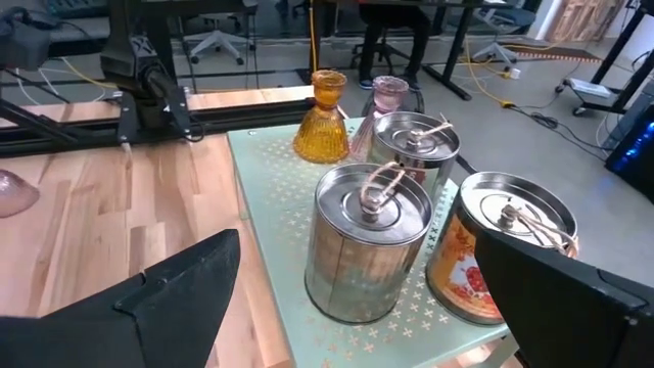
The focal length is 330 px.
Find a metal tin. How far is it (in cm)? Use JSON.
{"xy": [364, 243], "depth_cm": 18.8}
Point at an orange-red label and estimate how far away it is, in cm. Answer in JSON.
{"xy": [455, 274], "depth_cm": 23.8}
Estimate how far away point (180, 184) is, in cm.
54.6
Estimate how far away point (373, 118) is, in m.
0.381
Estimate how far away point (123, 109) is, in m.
0.653
